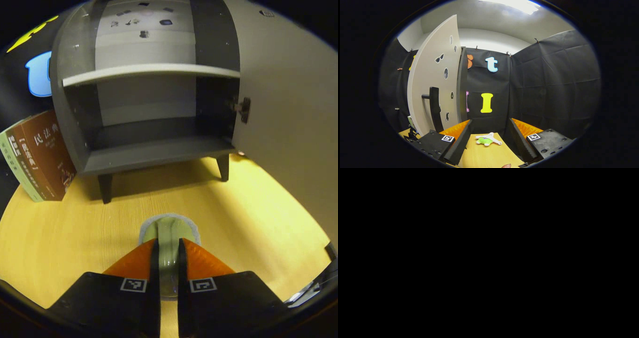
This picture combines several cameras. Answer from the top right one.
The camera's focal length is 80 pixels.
The surface at <493, 89> lies at roughly 97.2 centimetres from the camera.
The surface at <454, 72> appears at a camera distance of 34.2 centimetres.
The distance from the surface at <520, 46> to the surface at <524, 32> is 52.5 centimetres.
In camera coordinates, the surface at <492, 54> has a depth of 103.7 centimetres.
The surface at <524, 32> appears at a camera distance of 128.4 centimetres.
The surface at <543, 48> lies at roughly 56.2 centimetres from the camera.
The surface at <520, 46> is at a depth of 140.5 centimetres.
